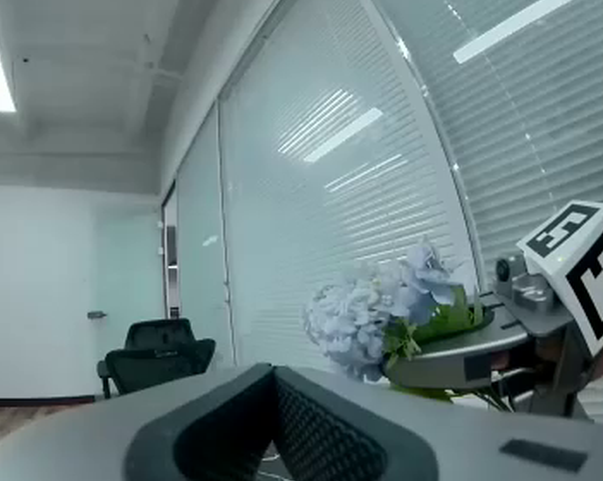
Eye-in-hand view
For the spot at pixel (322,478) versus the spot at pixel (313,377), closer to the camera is the spot at pixel (322,478).
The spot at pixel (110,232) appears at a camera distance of 2.59 m.
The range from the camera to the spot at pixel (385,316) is 0.13 m.
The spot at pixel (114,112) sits 2.55 m from the camera.
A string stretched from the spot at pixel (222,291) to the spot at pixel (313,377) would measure 1.32 m.
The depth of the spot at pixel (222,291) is 1.32 m.
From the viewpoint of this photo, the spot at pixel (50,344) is 1.91 m away.
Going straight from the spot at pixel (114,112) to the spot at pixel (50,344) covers 2.84 m.
